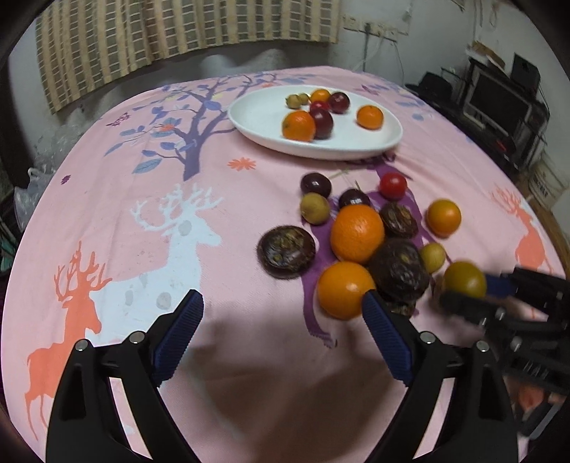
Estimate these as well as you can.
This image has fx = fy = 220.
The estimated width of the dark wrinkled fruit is 4.1 cm.
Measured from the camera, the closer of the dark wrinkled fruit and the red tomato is the dark wrinkled fruit.
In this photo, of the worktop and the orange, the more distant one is the worktop.
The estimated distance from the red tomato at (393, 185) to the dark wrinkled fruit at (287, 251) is 13.6 cm.
